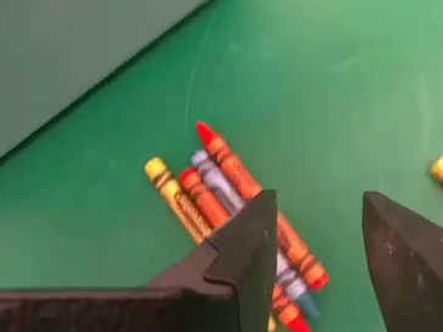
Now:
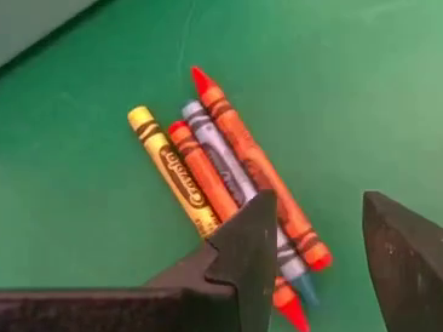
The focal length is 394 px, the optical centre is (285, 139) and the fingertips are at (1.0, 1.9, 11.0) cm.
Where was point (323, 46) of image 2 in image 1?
[307, 97]
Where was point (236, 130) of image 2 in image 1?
[239, 172]
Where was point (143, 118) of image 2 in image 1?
[158, 168]
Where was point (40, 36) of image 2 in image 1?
[67, 105]
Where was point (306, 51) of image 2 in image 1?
[293, 102]
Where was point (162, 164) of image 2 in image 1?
[177, 207]
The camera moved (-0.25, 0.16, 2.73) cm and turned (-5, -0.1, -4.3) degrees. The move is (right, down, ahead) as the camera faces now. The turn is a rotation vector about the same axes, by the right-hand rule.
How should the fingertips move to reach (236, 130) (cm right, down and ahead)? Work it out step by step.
Same point in image 1: (239, 172)
Lens distortion: small
With the camera's turn undone = (239, 172) rotated by (5, 0.1, 4.3) degrees = (239, 134)
Parallax in y = 134 − 130 = 4 px, too small to triangulate
Estimated depth ≈ 15.2 cm
Right of the camera = (x − centre x) × depth / focal length = (236 − 285) × 15.2 / 394 = -1.9 cm
Down from the camera = (y − centre y) × depth / focal length = (130 − 139) × 15.2 / 394 = -0.3 cm
From the fingertips = (right, down, depth) − fingertips = (-1.9, -0.3, 15.2) − (1.0, 1.9, 11.0) = (-2.9, -2.2, 4.2) cm
Between the fingers? no
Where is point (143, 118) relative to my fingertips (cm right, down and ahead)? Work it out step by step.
Same point in image 1: (158, 168)
Lens distortion: small
With the camera's turn undone = (158, 168) rotated by (5, 0.1, 4.3) degrees = (158, 124)
Parallax in x = 158 − 143 = 15 px
Pixels from centre = 158 − 285 = -127 px
Depth = (focal length × move right − pixels from centre × move ahead) / parallax = (394 × (-0.25) − (-127) × 2.73) / 15 = (-98.5 − (-346.71)) / 15 = 248.21 / 15 = 16.5 cm
Right of the camera = (x − centre x) × depth / focal length = (143 − 285) × 16.5 / 394 = -5.9 cm
Down from the camera = (y − centre y) × depth / focal length = (118 − 139) × 16.5 / 394 = -0.9 cm
From the fingertips = (right, down, depth) − fingertips = (-5.9, -0.9, 16.5) − (1.0, 1.9, 11.0) = (-6.9, -2.8, 5.5) cm
Between the fingers? no
